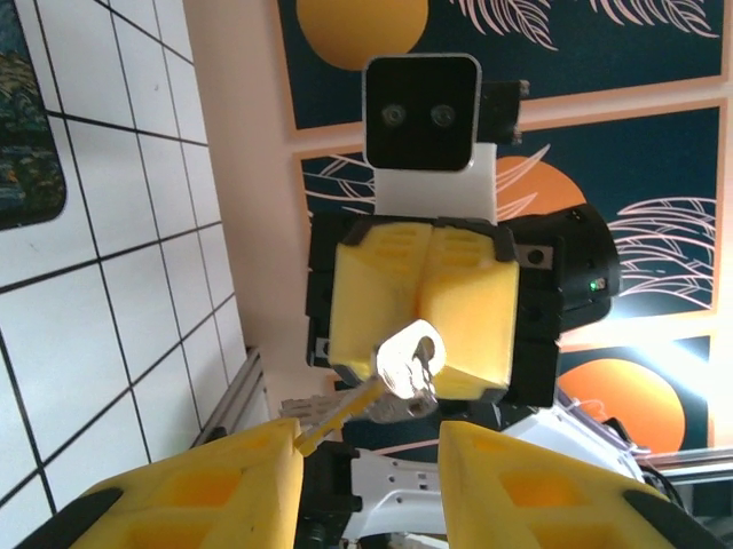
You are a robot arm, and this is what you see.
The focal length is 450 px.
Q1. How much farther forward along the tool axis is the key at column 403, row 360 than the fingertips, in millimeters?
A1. About 10 millimeters.

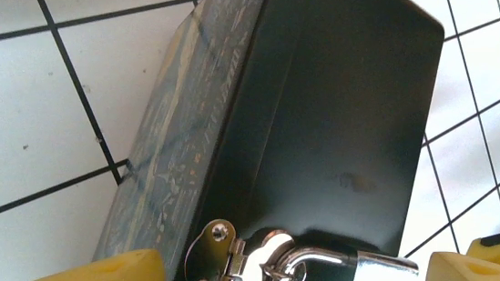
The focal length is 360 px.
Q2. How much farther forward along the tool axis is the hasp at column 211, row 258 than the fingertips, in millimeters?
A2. About 7 millimeters.

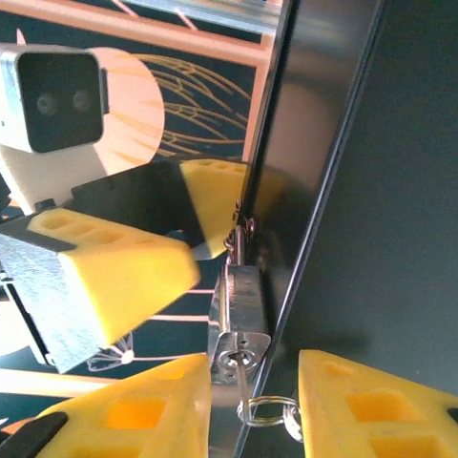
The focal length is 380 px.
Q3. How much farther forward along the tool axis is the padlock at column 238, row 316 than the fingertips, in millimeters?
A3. About 18 millimeters.

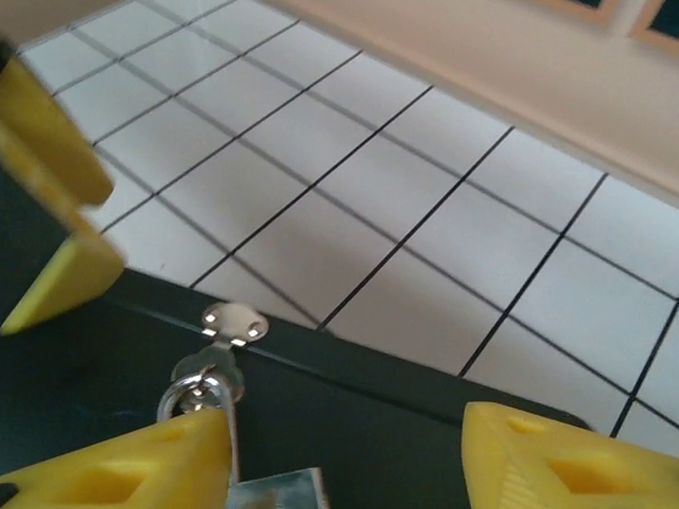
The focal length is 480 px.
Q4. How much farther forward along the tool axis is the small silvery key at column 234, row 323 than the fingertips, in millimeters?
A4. About 66 millimeters.

